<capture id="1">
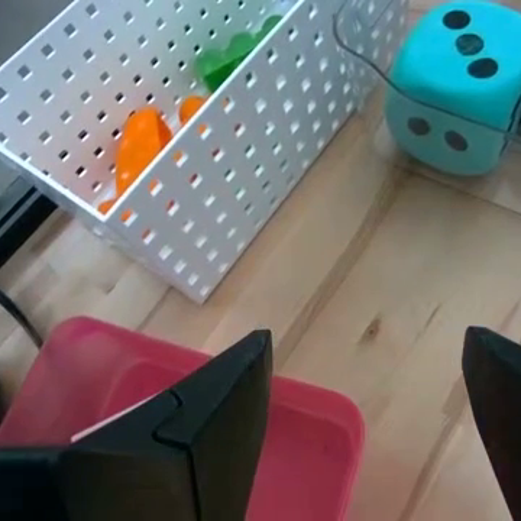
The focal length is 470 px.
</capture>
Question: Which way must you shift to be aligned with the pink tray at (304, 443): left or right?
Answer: left

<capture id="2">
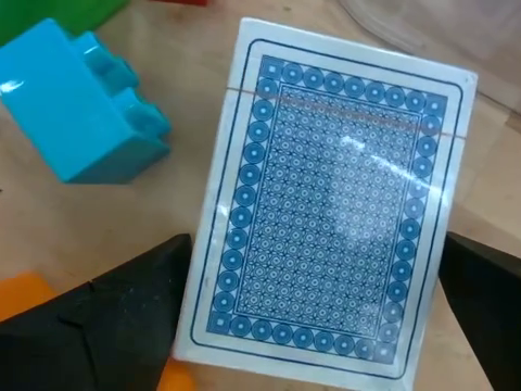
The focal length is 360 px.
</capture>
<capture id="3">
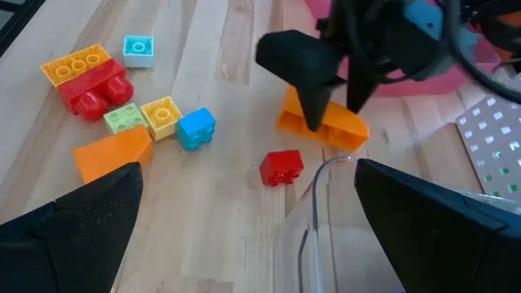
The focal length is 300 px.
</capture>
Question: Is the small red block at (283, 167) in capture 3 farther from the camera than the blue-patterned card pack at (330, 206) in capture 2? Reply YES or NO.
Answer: YES

